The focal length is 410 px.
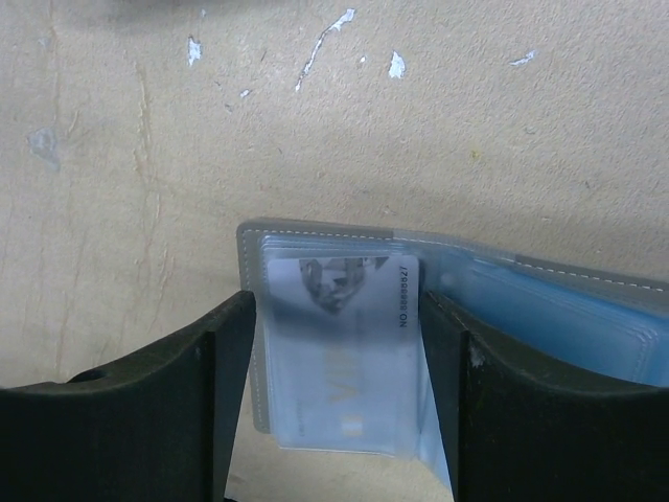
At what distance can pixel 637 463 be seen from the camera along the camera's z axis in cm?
4.7

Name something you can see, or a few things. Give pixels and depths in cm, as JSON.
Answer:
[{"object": "white credit card", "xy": [340, 356], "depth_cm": 15.9}]

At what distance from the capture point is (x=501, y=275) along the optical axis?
12.8cm

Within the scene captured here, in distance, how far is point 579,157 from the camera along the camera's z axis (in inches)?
4.86

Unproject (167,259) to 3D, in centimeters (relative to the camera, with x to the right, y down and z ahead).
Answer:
(-7.6, 0.1, 17.8)

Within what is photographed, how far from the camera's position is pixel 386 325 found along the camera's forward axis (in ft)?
0.493

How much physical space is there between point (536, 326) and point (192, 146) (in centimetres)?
13.5

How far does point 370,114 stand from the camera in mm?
135

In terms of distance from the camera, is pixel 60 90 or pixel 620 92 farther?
pixel 60 90

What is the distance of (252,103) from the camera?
0.143 metres

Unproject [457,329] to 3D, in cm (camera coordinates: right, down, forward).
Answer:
(3.0, 1.9, 10.7)

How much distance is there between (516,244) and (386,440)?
0.095 meters

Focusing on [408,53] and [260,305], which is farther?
[260,305]

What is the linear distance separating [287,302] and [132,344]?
3.96 inches

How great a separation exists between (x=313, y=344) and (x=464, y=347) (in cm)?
7.3

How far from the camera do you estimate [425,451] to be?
168 millimetres

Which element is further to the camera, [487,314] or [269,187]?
[269,187]

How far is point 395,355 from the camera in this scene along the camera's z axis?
15.4 centimetres
